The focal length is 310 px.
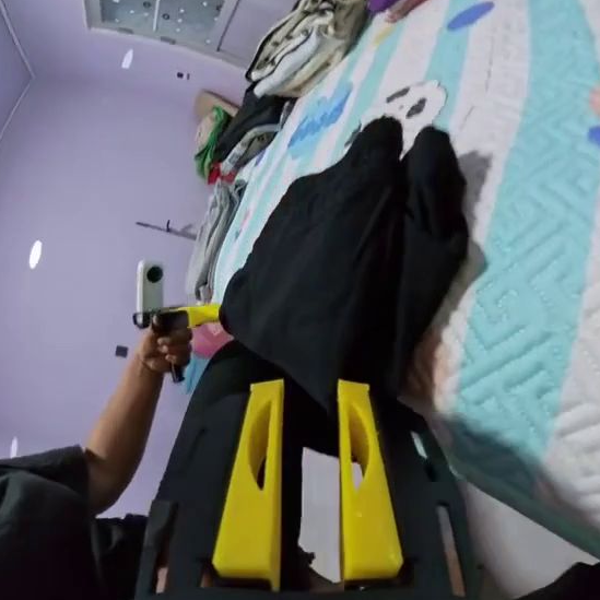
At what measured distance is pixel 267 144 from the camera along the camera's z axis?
0.943 metres

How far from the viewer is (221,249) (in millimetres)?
926

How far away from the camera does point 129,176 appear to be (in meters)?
2.694

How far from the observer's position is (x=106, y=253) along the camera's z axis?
264.7cm

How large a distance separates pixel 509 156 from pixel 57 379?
3.493 meters

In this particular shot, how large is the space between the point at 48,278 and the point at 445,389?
3.361 m

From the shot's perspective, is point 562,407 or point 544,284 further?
point 544,284

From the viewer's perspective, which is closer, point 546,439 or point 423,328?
point 546,439

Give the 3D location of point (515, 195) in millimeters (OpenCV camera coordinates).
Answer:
(130, -74, 165)

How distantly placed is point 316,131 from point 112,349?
287.6 centimetres

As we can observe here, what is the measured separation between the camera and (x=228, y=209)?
3.174ft

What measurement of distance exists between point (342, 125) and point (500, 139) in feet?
1.152

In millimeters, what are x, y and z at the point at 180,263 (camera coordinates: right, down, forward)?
(-1133, -384, 2909)

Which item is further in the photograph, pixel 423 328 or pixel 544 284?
pixel 423 328

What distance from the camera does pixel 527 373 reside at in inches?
5.25

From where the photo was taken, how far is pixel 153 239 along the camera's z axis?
2.809 meters

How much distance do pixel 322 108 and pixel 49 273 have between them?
300.2cm

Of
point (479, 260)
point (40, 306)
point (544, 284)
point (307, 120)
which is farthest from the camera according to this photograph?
point (40, 306)

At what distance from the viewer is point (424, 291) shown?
194mm

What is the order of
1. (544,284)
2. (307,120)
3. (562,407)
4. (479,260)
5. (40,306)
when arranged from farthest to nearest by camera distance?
(40,306) → (307,120) → (479,260) → (544,284) → (562,407)

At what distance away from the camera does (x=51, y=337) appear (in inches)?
96.46

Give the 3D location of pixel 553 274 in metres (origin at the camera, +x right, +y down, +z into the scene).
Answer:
(0.128, -0.022, 0.130)

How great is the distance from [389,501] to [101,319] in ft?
10.523
